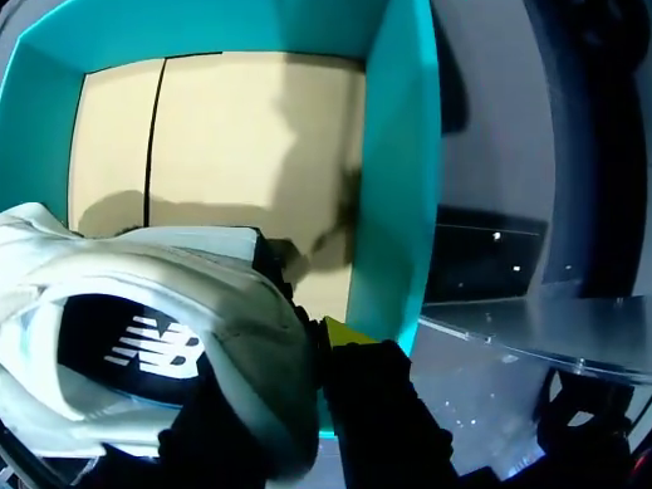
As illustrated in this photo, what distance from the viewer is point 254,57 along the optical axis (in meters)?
0.206

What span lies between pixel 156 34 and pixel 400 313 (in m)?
0.300

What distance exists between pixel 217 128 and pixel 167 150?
5.8 cm

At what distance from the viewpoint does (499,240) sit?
26.8 cm

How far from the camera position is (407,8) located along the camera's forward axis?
0.327 feet

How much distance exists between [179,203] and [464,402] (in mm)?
460

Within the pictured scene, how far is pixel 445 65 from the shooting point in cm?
22.5

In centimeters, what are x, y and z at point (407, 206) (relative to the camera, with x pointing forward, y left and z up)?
(12.6, -4.0, 1.8)

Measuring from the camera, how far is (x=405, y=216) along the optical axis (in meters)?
0.130

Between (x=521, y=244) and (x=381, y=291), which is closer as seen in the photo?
(x=381, y=291)

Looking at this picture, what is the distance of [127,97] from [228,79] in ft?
0.417

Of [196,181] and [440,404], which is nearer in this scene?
[196,181]

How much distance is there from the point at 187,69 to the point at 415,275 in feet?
0.915

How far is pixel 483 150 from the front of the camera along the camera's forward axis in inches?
9.69

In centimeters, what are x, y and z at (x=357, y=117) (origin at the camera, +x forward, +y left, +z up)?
(22.7, -3.0, 11.8)

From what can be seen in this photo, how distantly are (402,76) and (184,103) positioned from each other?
210mm

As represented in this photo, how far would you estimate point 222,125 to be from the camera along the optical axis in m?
0.219

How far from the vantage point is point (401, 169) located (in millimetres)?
135

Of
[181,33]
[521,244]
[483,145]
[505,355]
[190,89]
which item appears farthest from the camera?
[505,355]

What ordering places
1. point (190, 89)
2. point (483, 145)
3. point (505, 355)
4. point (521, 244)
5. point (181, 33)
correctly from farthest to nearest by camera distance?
point (505, 355) → point (521, 244) → point (483, 145) → point (190, 89) → point (181, 33)

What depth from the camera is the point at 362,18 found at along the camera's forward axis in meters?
0.150

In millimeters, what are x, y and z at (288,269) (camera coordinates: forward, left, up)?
(250, 36, -24)

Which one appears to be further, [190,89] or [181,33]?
[190,89]
